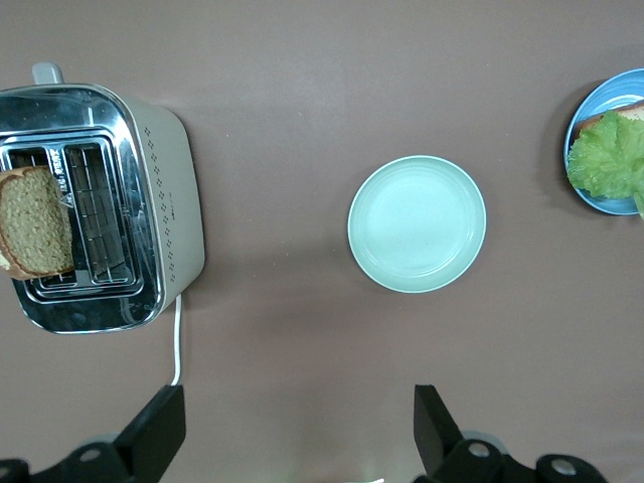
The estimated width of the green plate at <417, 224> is 0.201 metres.
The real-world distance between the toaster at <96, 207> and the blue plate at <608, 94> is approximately 0.669 metres.
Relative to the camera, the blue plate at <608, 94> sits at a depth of 0.539 metres.
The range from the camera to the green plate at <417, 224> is 0.573 metres.
